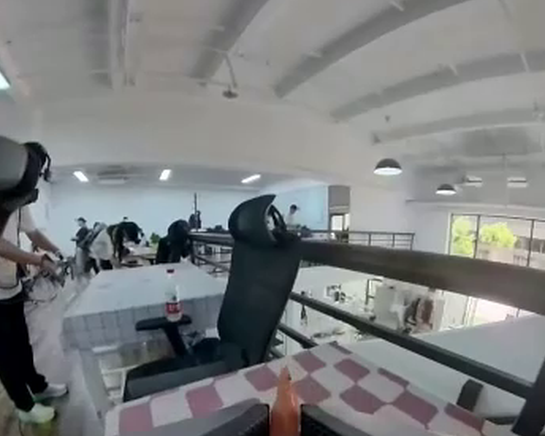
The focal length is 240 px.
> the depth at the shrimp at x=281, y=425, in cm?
7.8 cm
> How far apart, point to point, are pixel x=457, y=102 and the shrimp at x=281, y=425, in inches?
202.8 in
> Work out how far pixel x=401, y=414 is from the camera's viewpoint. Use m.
0.299 m
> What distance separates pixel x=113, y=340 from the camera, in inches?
33.0 in
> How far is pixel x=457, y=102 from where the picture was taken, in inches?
139.4 in
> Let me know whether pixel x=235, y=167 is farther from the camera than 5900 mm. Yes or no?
no
